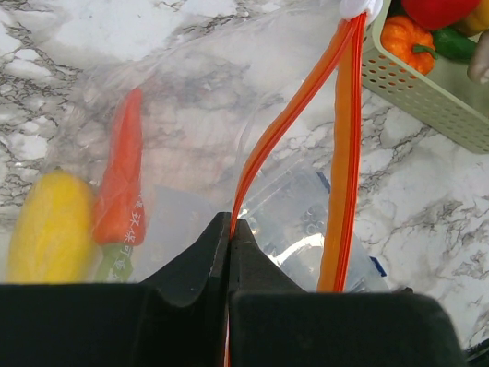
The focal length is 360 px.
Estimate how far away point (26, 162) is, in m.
0.31
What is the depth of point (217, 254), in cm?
10.0
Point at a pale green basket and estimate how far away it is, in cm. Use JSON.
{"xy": [455, 105], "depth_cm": 39.7}
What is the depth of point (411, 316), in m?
0.03
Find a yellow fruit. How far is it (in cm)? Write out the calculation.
Position in the image: (51, 248)
Edges: (16, 226), (90, 226)
Span in pixels = 90 - 16 = 74 px
Real span ~ 6.1 cm
Depth = focal length * real span / span in pixels = 360 * 6.1 / 74 = 29.7 cm
